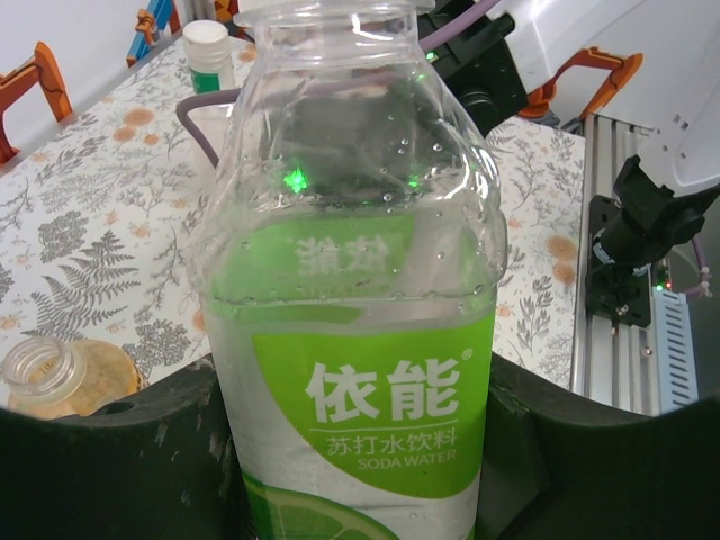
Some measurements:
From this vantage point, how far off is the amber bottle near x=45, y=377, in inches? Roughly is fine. 8
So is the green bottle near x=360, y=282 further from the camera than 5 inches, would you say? No.
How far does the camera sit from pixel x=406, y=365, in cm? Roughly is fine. 7
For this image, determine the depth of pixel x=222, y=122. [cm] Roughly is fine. 46
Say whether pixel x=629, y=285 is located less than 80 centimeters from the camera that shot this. Yes.
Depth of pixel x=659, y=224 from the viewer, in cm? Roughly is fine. 45
